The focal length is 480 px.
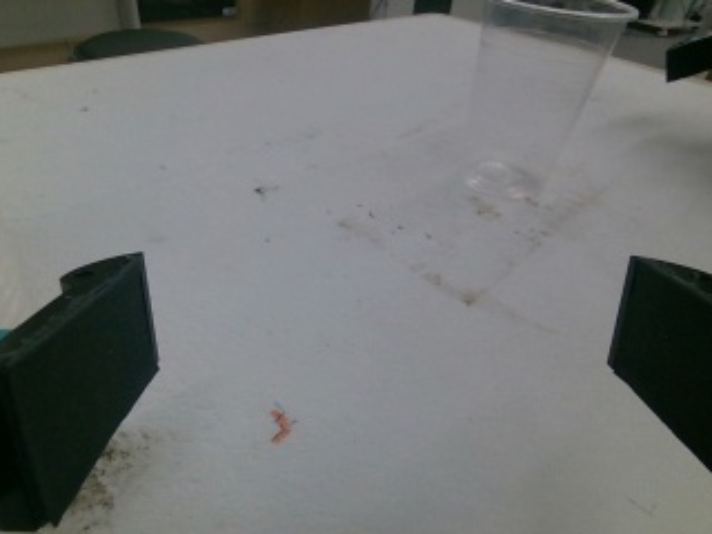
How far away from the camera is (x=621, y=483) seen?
13.9 cm

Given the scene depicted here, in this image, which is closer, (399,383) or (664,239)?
(399,383)

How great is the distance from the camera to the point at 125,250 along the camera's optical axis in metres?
0.20

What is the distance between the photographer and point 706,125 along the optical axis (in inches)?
16.13

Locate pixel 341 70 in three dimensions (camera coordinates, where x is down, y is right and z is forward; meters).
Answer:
(-0.173, -0.013, 0.424)

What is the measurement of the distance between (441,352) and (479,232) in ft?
0.28

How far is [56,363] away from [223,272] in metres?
0.13

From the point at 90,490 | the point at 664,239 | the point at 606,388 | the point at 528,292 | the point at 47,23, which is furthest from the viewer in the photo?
the point at 47,23

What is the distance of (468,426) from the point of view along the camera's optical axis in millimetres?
149

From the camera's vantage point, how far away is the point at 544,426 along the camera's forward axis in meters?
0.15

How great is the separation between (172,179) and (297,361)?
0.454 ft

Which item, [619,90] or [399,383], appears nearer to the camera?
[399,383]

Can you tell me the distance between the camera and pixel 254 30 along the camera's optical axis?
2694mm

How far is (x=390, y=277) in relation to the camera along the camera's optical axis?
0.664ft

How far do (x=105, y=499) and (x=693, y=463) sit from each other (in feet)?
0.55

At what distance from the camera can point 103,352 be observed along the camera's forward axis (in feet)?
0.24

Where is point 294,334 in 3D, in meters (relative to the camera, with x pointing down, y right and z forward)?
(0.024, -0.022, 0.170)
